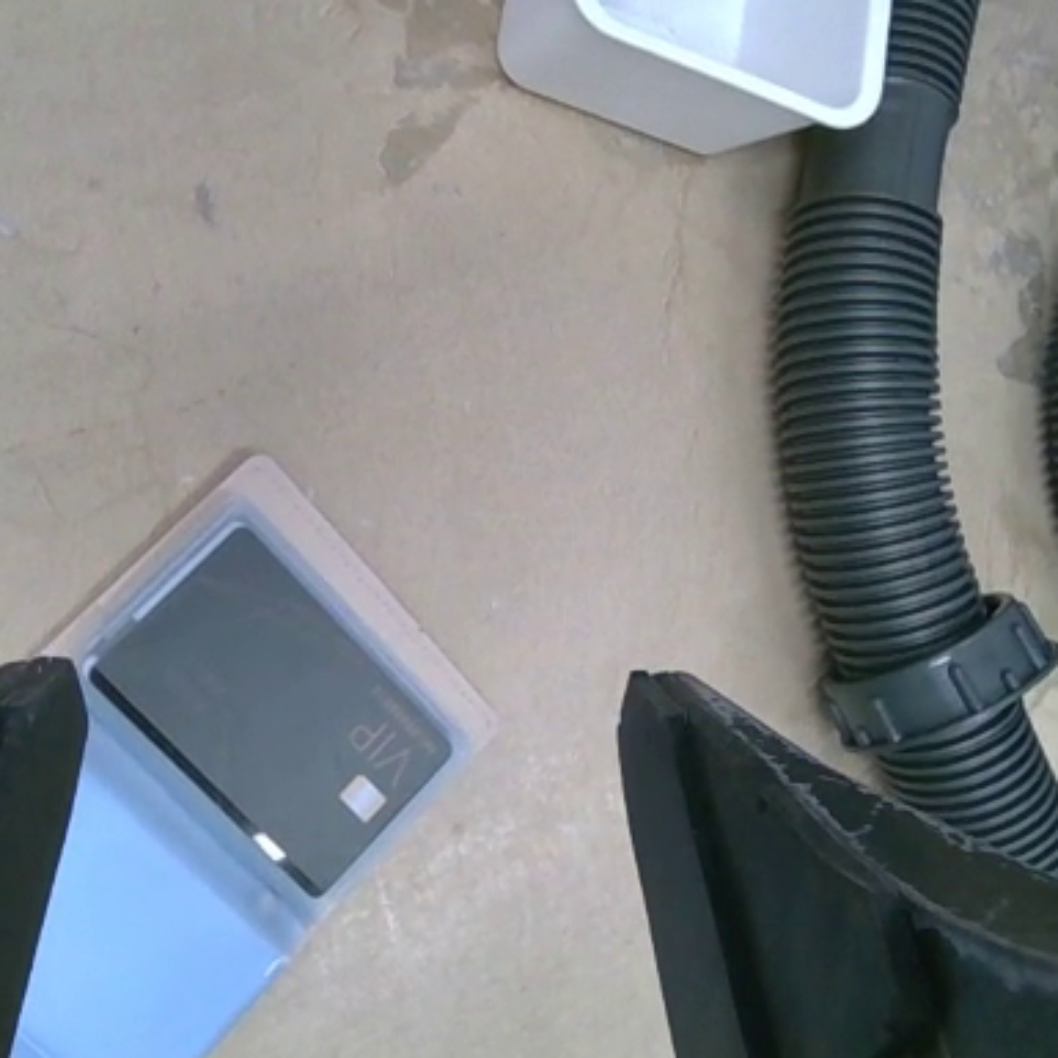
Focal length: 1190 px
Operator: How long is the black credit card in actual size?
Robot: Around 8.8 cm
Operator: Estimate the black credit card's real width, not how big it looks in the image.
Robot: Around 5.5 cm
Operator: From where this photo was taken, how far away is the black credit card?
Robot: Around 31.4 cm
